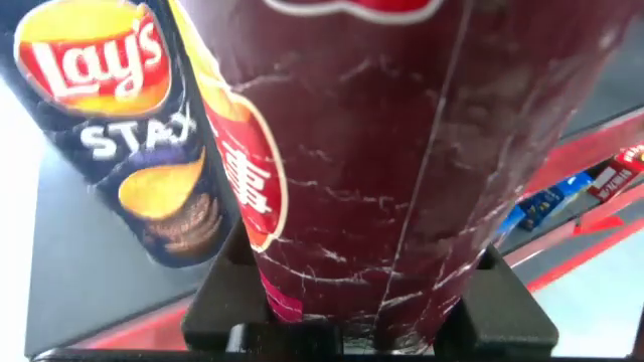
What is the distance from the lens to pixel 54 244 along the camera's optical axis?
241 mm

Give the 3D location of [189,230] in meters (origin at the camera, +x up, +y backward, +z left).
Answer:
(-0.028, -0.206, 0.083)

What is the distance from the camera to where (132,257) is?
23.5 centimetres

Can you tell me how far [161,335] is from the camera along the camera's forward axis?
0.216 metres

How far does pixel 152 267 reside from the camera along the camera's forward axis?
230 millimetres

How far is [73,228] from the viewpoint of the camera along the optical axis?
249 millimetres

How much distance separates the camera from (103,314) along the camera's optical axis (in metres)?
0.210

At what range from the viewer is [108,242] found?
0.793 ft

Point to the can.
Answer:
(381, 171)

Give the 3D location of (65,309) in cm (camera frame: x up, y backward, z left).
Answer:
(-8.0, -21.2, 16.6)

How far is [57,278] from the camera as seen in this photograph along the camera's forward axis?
0.737 feet
